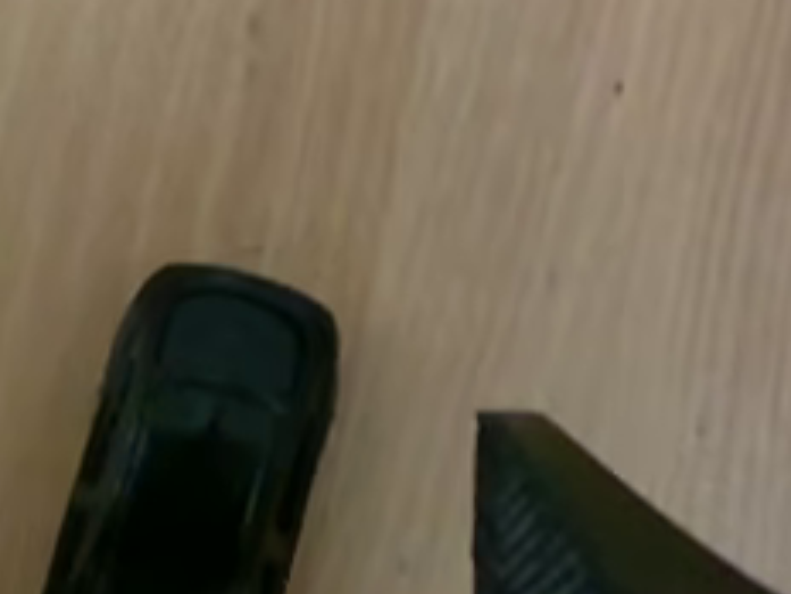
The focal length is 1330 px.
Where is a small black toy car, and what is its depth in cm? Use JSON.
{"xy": [182, 541], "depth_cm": 15.0}
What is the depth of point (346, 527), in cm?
17.3
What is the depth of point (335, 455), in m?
0.175
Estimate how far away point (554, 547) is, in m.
0.095
